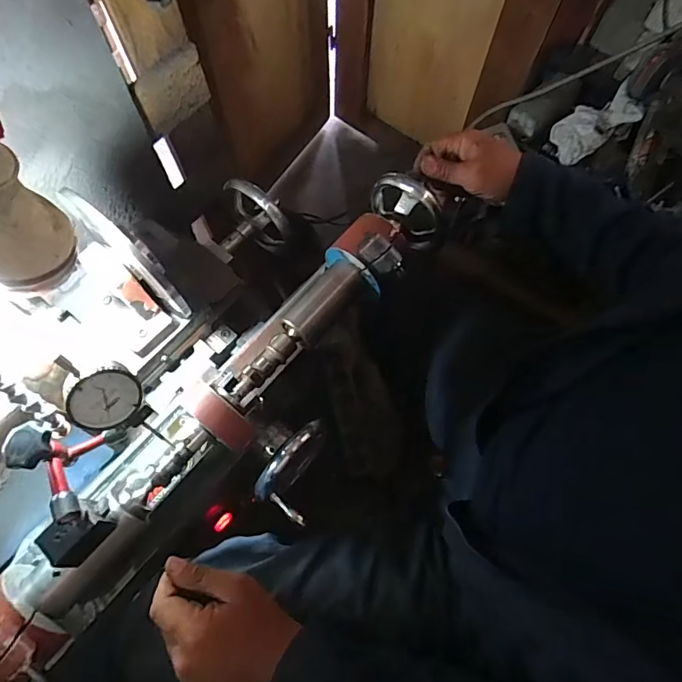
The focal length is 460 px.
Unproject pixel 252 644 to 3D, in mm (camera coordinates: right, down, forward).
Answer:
(-73, 252, 385)

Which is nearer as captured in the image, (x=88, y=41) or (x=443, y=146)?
(x=443, y=146)

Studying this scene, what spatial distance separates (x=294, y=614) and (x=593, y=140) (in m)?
0.873

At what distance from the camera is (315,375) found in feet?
3.241

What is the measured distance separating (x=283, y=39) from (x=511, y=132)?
0.667 metres

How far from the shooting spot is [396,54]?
1252mm

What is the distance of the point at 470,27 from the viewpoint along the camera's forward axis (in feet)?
3.645

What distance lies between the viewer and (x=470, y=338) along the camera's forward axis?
1.964ft

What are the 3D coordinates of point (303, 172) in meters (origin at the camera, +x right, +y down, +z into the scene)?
(-0.110, -0.499, 1.377)

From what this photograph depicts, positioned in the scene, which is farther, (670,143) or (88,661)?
(88,661)

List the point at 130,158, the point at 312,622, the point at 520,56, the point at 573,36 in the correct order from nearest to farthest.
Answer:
the point at 312,622
the point at 130,158
the point at 573,36
the point at 520,56

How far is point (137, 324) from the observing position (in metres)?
0.578

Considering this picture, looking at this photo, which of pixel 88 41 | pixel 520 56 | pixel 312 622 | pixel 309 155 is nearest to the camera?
pixel 312 622

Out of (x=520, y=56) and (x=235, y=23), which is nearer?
(x=235, y=23)

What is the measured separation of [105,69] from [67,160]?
13.5cm

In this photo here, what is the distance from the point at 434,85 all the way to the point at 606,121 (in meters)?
0.611

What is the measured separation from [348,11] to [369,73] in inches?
7.24

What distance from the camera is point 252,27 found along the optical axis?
3.443ft

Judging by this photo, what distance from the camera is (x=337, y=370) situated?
1.000 metres

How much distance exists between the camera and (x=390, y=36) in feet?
3.933

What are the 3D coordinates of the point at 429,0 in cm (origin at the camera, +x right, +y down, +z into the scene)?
(20.3, -77.7, 105.9)

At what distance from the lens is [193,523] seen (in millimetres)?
684

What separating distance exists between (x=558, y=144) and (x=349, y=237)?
0.560 m
